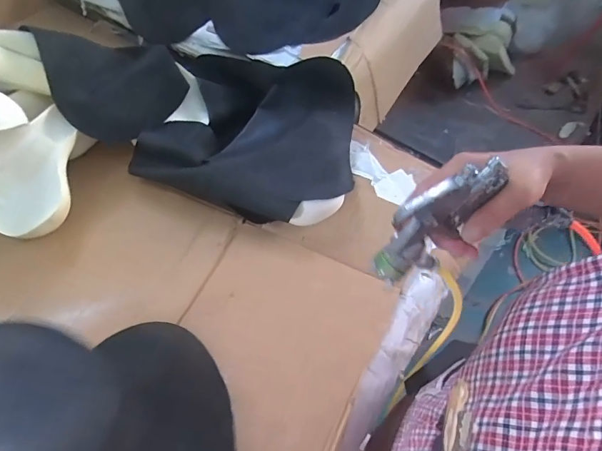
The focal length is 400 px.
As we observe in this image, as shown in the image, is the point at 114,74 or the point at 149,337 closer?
the point at 149,337

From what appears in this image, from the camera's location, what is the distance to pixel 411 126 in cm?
167.3

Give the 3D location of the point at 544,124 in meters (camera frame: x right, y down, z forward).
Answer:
(1.079, -0.447, 1.775)

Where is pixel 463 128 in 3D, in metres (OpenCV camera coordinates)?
(0.706, -0.424, 1.745)

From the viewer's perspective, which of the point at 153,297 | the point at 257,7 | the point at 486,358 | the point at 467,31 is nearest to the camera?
the point at 486,358

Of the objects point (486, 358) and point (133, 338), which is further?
point (133, 338)

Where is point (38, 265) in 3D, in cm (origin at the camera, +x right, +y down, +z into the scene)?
(-46.8, 7.2, 71.3)

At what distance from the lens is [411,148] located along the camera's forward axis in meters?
1.644

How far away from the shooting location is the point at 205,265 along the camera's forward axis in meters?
0.659

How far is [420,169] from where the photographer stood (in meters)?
0.807

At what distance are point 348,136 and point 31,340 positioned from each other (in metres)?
0.639

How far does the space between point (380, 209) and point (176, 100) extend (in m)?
0.423

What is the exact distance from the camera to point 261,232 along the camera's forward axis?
699mm

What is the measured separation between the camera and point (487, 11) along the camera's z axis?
1.644m

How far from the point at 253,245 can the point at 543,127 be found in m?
1.654

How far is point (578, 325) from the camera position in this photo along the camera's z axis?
0.875 ft

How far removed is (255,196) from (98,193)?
0.306 meters

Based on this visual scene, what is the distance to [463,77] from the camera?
5.689 feet

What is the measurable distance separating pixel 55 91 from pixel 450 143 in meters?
1.457

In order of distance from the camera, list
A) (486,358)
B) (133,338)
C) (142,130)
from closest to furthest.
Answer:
(486,358), (133,338), (142,130)

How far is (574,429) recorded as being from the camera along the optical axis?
0.737 feet

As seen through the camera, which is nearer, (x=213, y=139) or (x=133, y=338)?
(x=133, y=338)

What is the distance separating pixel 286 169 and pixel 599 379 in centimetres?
51.7
